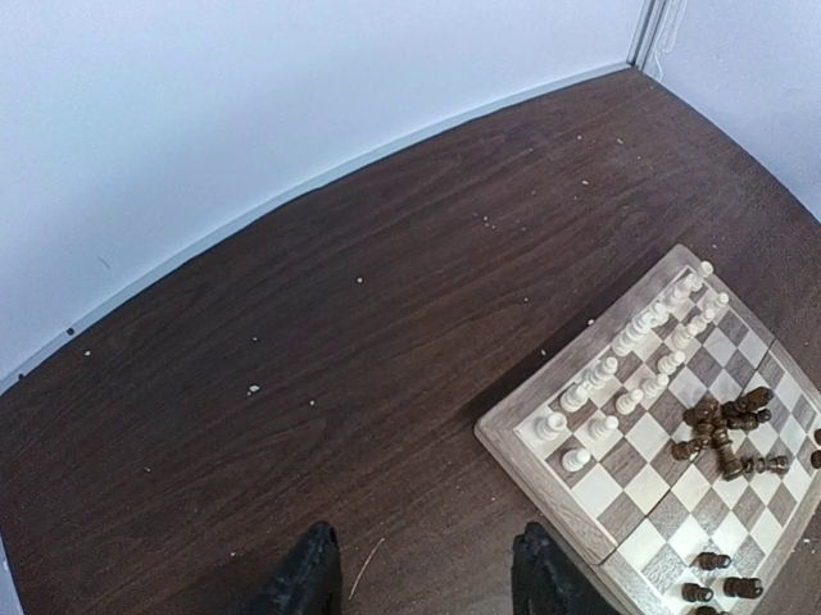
gripper line-up move for the dark pawn at pixel <736, 588> (inches) = right: 9.3 / down: 7.5
gripper tip distance to the chequered tan-framed wooden board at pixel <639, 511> (inches) = 10.2
fingertip plane to the dark pawn at pixel <736, 588> (inches) = 2.3
